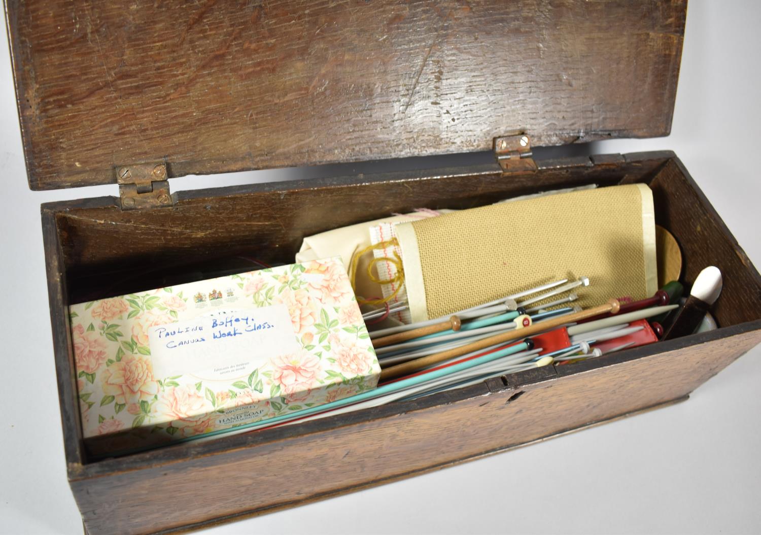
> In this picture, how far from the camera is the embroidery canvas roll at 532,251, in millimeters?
956
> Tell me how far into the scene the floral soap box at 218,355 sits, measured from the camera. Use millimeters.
834
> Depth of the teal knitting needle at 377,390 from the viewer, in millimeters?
855
